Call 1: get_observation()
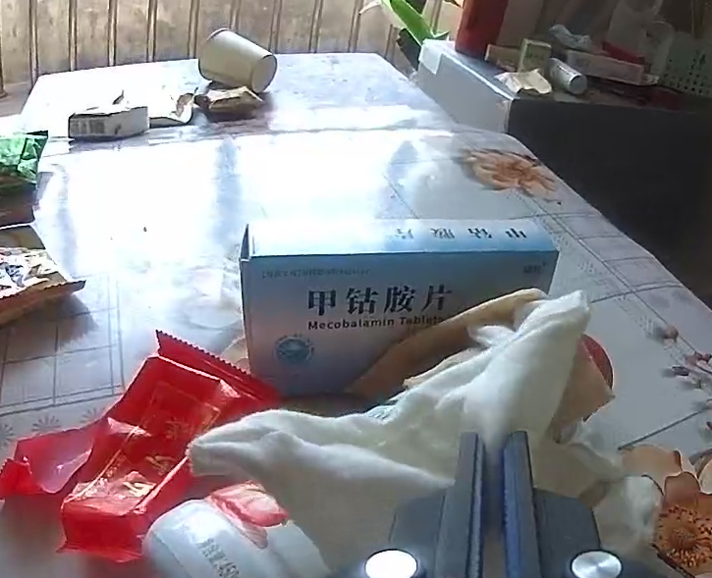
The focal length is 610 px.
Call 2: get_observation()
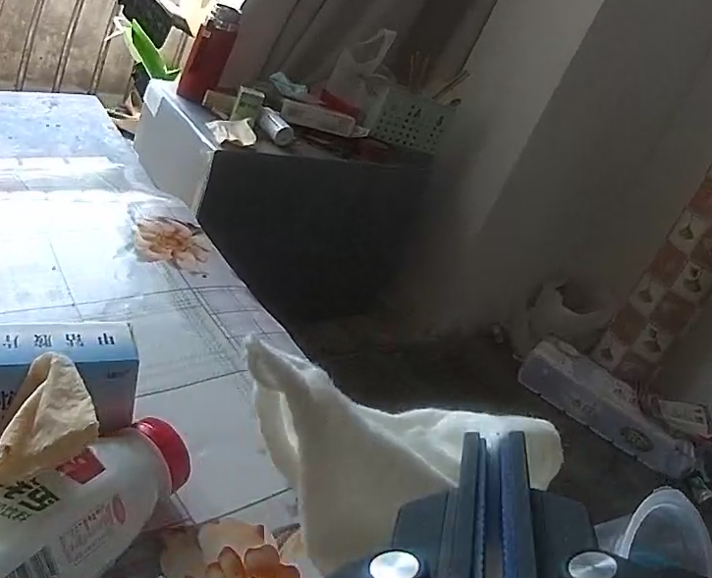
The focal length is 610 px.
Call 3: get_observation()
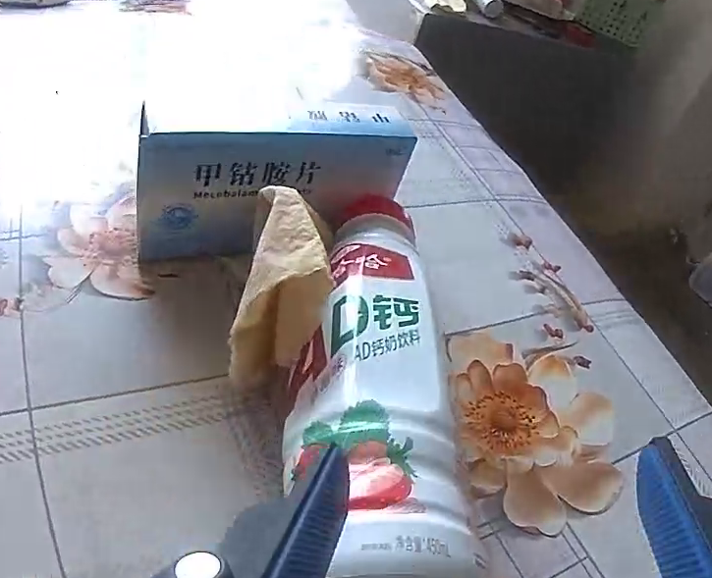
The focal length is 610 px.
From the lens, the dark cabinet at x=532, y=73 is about 1073 millimetres away.
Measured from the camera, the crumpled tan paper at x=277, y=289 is 201 millimetres away.
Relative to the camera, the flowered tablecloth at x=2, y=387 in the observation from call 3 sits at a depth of 212 millimetres.
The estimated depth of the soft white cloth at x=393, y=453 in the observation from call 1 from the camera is 133 millimetres.
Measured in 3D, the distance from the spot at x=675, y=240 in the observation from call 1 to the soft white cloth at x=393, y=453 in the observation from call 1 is 1358 millimetres.
